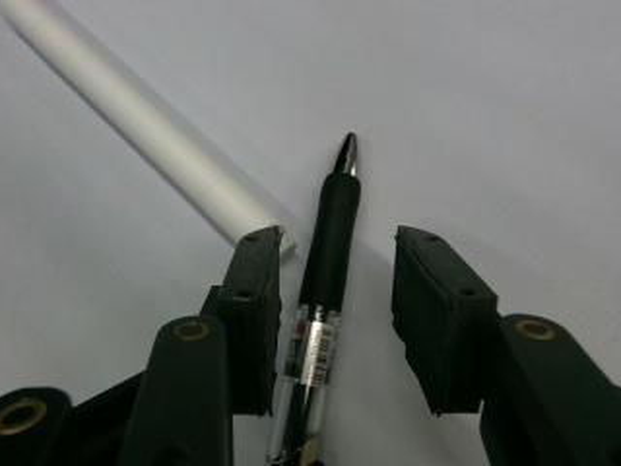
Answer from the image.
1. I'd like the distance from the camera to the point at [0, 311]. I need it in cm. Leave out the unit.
11.9
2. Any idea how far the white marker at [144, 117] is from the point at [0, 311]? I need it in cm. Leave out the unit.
7.0
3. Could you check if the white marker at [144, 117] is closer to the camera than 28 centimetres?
yes
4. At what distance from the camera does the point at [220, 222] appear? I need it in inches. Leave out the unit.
4.7
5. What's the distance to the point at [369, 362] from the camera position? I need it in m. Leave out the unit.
0.112
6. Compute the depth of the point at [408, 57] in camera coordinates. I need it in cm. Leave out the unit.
14.6
